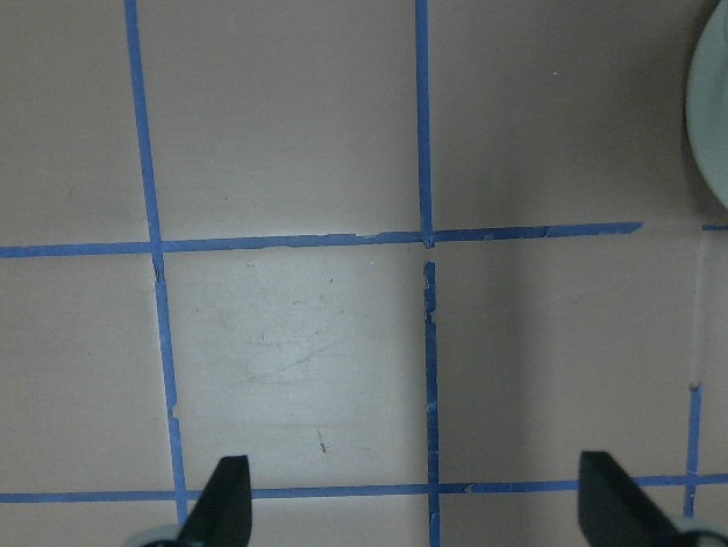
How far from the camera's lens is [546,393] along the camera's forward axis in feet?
1.60

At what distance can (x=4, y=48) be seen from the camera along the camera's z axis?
450 millimetres

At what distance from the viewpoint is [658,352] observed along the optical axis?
0.48 m

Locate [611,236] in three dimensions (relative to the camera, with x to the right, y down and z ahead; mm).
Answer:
(213, -32, 464)

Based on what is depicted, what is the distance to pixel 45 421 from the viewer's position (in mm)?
504

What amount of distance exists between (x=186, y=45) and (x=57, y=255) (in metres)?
0.21

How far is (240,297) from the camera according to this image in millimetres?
480

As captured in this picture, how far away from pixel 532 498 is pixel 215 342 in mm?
328

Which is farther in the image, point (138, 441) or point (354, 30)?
point (138, 441)

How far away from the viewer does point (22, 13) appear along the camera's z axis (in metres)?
0.45

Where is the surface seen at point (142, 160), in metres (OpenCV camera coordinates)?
(-0.189, -0.097, 0.463)

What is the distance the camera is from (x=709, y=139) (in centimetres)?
43.1

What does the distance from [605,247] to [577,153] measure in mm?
85

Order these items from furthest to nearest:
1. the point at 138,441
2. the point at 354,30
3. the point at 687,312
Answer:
the point at 138,441 > the point at 687,312 > the point at 354,30

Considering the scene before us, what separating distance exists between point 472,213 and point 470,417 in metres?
0.19

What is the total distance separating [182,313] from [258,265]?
83 mm

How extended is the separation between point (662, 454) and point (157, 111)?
21.43 inches

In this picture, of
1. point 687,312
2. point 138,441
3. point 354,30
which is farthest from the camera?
point 138,441

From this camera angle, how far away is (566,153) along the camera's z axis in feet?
1.49

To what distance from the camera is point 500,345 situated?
48.2 cm

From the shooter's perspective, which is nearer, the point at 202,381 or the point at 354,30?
the point at 354,30

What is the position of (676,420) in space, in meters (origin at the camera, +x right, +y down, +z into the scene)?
(0.285, 0.135, 0.490)

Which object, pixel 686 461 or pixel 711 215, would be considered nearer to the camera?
pixel 711 215
